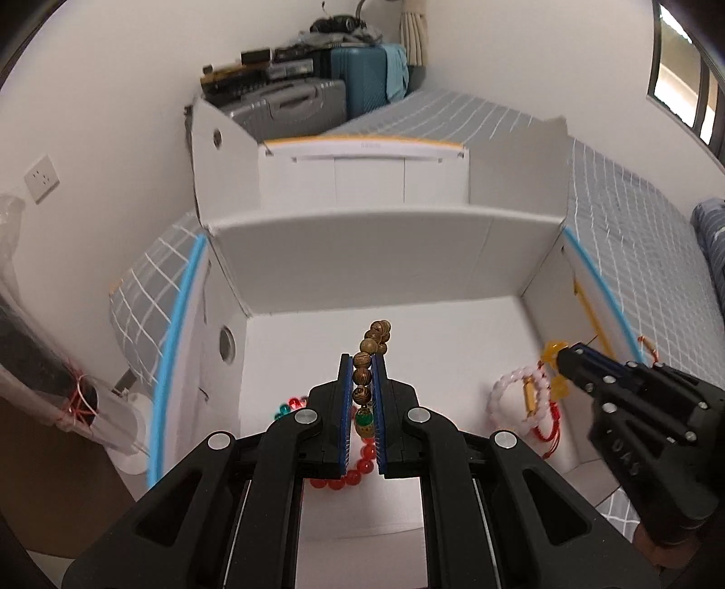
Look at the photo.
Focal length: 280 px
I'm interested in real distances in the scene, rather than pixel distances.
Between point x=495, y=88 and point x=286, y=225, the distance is 1175 mm.
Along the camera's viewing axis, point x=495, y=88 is 802 mm out.
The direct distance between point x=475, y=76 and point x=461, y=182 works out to 878 mm.
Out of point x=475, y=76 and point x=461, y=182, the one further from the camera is point x=475, y=76.
